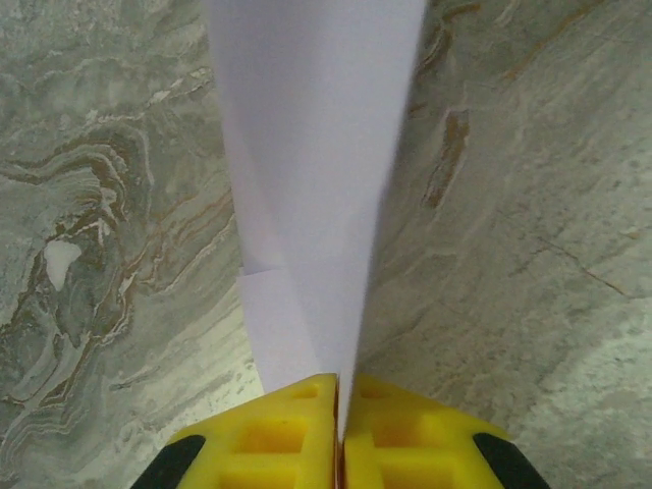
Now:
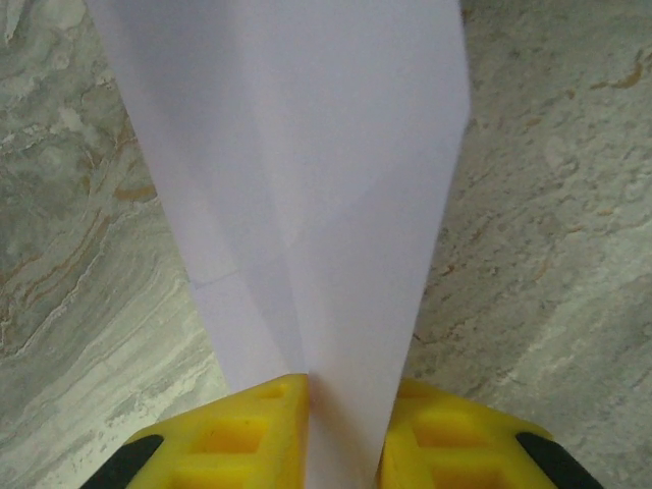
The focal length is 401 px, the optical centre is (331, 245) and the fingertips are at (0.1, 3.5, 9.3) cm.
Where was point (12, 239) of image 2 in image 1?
[171, 179]
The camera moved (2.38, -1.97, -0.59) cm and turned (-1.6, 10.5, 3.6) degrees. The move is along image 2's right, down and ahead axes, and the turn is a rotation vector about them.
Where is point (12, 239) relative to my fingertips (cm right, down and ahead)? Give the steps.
Same point in image 1: (171, 179)
Lens distortion: small
Without the rotation = (171, 179) rotated by (1.6, -10.5, -3.6) degrees = (72, 174)
Shift in y = 174 - 239 = -65 px
Pixels from centre = 174 - 245 = -71 px
Depth = (focal length * move down - pixels from centre * move ahead) / shift = (401 * (-1.97) - (-71) * (-0.59)) / (-65) = (-789.97 - 41.89) / (-65) = -831.86 / (-65) = 12.8 cm
Right of the camera = (x - centre x) * depth / focal length = (12 - 331) * 12.8 / 401 = -10.2 cm
Down from the camera = (y - centre y) * depth / focal length = (239 - 245) * 12.8 / 401 = -0.2 cm
Offset = (right, down, depth) - fingertips = (-10.2, -0.2, 12.8) - (0.1, 3.5, 9.3) = (-10.3, -3.7, 3.5) cm
Between the fingers? no
